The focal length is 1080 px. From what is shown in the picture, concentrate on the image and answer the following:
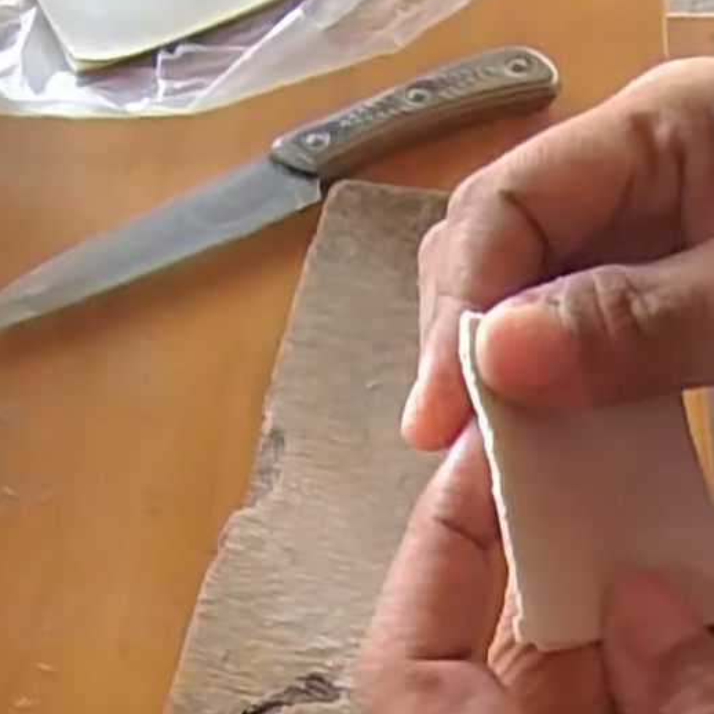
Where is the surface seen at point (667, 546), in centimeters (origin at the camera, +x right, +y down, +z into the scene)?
(5.1, 3.1, 18.3)

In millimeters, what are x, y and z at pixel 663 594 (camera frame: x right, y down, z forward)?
(48, 37, 174)

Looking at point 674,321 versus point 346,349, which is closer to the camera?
point 674,321

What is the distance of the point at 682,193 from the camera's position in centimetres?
18.5

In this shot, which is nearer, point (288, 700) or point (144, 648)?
point (288, 700)

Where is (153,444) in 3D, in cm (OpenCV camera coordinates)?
(-5.7, 2.4, 30.3)

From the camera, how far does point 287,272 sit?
328 mm

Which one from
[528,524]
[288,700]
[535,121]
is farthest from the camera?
[535,121]

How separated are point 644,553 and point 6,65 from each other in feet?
1.019

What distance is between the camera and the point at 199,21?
1.308 feet

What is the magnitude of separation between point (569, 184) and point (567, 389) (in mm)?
36

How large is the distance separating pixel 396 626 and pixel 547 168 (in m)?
0.078

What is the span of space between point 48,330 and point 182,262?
45mm

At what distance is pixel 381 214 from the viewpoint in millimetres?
323

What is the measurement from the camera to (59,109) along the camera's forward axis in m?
0.371

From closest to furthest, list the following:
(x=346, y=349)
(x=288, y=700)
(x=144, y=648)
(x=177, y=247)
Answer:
(x=288, y=700) → (x=144, y=648) → (x=346, y=349) → (x=177, y=247)

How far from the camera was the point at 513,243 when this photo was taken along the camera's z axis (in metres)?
0.178

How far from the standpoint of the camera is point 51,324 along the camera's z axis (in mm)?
323

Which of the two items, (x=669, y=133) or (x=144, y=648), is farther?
(x=144, y=648)

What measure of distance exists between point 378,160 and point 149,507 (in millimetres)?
136

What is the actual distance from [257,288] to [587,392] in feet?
0.561

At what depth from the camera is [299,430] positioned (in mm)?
283

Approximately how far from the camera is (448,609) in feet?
0.514
